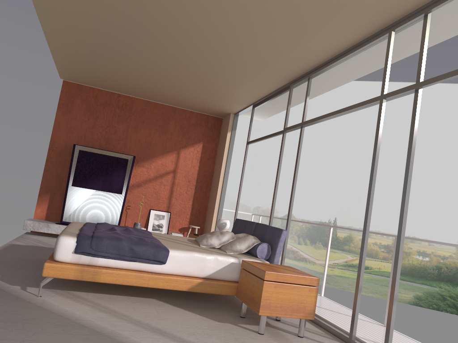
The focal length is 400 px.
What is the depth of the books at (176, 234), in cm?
835.1
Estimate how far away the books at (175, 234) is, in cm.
834.2
